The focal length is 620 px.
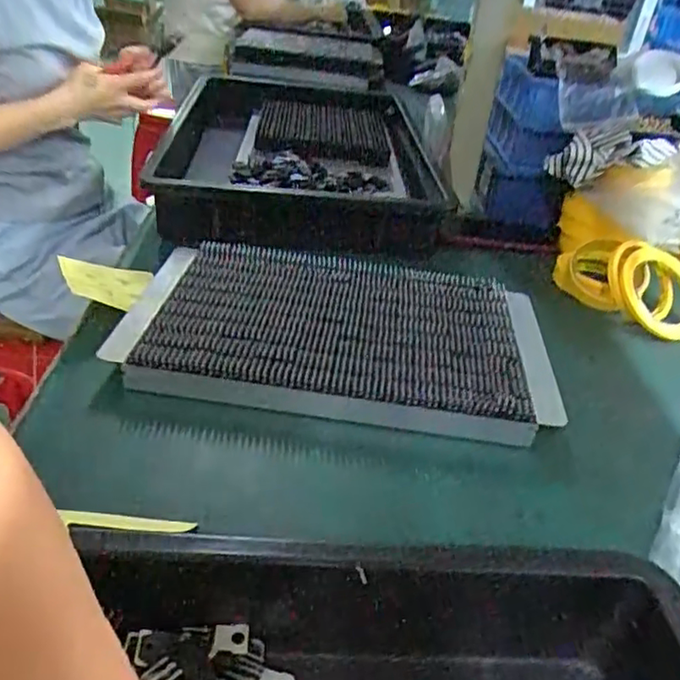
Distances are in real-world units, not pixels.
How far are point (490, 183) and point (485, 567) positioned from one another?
31.44 inches

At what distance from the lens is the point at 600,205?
80.7cm

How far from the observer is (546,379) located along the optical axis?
54.4 cm

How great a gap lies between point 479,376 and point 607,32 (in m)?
2.476

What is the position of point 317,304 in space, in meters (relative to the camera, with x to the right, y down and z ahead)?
(-0.022, -0.035, 0.599)

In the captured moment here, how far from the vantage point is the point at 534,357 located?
22.49 inches

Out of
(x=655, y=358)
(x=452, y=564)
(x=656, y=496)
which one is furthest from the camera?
(x=655, y=358)

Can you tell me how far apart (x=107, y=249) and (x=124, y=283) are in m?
0.348

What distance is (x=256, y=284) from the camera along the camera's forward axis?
60.8cm

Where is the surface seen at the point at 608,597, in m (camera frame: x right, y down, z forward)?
(0.135, 0.130, 0.313)

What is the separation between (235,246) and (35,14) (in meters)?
0.493

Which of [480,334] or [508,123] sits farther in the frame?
[508,123]

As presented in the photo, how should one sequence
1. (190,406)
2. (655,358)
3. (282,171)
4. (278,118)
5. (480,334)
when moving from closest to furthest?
(190,406) → (480,334) → (655,358) → (282,171) → (278,118)

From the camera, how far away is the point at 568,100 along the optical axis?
2.713 ft

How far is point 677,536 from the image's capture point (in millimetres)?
432

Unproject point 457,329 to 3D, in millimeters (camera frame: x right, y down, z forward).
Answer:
(111, -10, 587)

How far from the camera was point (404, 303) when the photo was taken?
24.37 inches

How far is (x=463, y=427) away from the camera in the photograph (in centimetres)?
49.4

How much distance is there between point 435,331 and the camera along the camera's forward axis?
583mm

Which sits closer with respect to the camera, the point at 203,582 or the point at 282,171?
the point at 203,582

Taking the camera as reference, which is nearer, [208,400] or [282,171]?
[208,400]

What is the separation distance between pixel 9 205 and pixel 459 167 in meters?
0.749

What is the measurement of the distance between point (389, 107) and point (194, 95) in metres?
0.398
